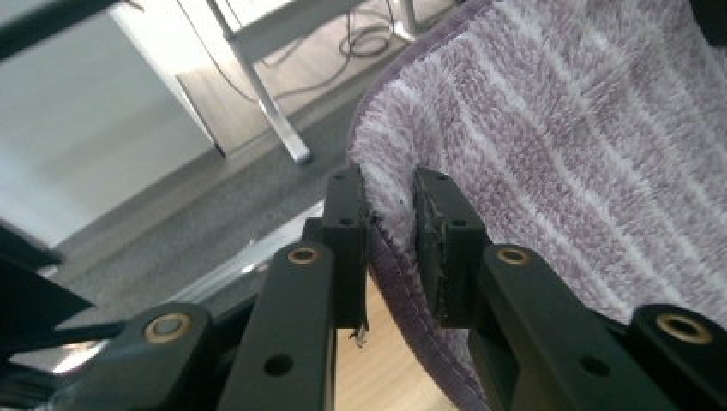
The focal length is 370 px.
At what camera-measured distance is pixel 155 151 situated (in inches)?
53.87

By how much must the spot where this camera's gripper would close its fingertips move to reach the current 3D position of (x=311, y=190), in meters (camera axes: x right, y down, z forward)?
(-0.196, -0.055, 1.216)

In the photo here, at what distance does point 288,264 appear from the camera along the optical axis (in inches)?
2.70

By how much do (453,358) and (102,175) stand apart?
154.3 centimetres

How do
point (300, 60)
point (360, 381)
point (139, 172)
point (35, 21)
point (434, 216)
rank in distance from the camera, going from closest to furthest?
1. point (434, 216)
2. point (360, 381)
3. point (35, 21)
4. point (139, 172)
5. point (300, 60)

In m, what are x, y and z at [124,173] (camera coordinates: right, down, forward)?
(-0.874, -0.117, 1.350)

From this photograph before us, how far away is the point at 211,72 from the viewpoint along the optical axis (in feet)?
6.593

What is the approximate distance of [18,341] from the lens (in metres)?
0.965

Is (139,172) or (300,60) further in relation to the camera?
(300,60)

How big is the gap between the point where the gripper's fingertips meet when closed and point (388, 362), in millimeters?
239

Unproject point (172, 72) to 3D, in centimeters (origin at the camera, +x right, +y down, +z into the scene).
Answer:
(-106.8, -74.4, 206.6)

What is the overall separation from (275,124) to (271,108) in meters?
0.072

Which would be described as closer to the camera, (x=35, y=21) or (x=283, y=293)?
(x=283, y=293)

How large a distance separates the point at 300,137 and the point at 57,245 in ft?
3.244

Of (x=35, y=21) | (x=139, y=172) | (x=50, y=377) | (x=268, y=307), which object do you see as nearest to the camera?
(x=268, y=307)

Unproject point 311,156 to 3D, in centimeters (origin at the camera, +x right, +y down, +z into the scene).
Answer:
(-19.7, -18.5, 140.3)

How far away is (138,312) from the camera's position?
1198 mm

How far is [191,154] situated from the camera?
1.459 metres

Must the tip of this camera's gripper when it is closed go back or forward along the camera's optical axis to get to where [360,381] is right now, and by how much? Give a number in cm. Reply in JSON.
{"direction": "forward", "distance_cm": 19.7}

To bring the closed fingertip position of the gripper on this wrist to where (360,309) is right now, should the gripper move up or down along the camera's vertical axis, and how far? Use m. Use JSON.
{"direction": "down", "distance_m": 0.021}

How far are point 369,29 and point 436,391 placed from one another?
1909 mm

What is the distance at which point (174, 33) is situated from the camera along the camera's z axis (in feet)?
6.439

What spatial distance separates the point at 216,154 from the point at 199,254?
0.444 metres

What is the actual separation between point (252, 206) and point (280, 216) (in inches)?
5.18

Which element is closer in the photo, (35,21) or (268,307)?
(268,307)

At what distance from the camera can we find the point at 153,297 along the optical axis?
1.218 metres

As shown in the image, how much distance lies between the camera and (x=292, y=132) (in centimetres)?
148.4
